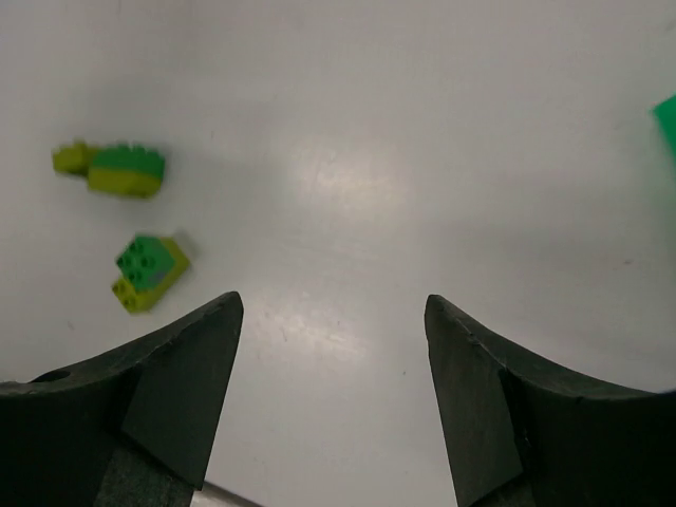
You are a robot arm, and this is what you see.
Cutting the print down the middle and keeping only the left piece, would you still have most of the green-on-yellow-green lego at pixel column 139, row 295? yes
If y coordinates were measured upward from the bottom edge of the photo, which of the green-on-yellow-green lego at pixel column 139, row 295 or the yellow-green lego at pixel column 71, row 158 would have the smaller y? the green-on-yellow-green lego
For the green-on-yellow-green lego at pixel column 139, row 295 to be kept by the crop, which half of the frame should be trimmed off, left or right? right
